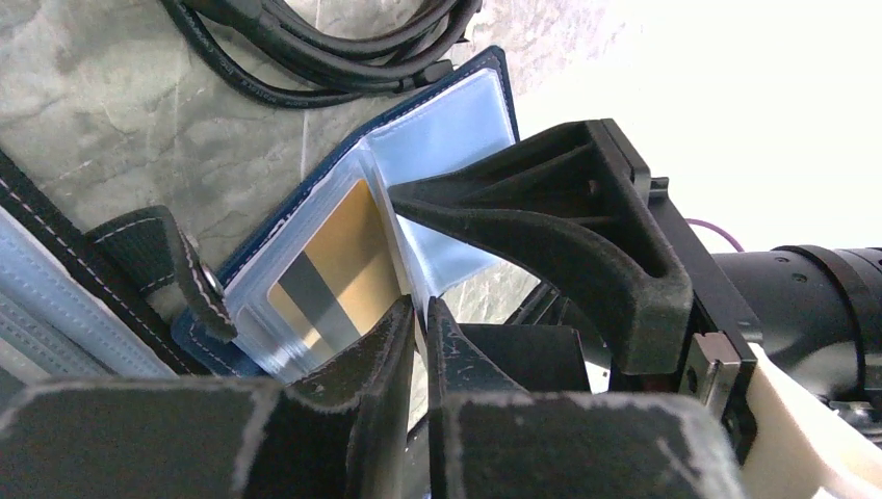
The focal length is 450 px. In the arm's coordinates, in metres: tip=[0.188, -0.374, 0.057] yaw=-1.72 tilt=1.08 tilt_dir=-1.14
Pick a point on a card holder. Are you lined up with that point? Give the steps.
Card holder: pixel (448, 127)
Going straight down, the gripper lands at: (331, 275)
Gap right in the image ≈ 0.051 m
Gap up in the image ≈ 0.051 m
Image right, in the arm's axes = (cos(yaw), sin(yaw)) = (cos(-1.72), sin(-1.72)) = (-0.149, -0.989)
Image up, in the arm's axes = (-sin(yaw), cos(yaw)) = (0.989, -0.149)
Move = gap right × image right + gap up × image up = 0.051 × (-0.149, -0.989) + 0.051 × (0.989, -0.149) = (0.043, -0.058) m
New position = tip + move = (0.188, -0.374) + (0.043, -0.058) = (0.231, -0.432) m
Length of the move = √(0.043² + (-0.058)²) = 0.072 m
Lined up (within 0.02 m)? 0.072 ≥ 0.02, so no
